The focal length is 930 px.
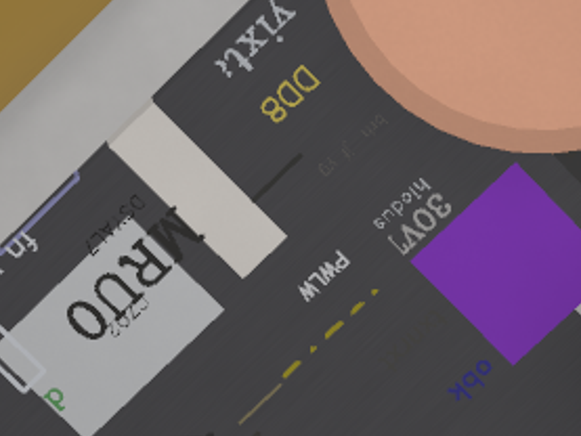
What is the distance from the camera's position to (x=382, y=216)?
259 millimetres

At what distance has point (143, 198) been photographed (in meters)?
0.273

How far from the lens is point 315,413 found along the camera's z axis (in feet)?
0.907

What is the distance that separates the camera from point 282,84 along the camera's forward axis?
257 millimetres

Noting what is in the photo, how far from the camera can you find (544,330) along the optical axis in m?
0.256
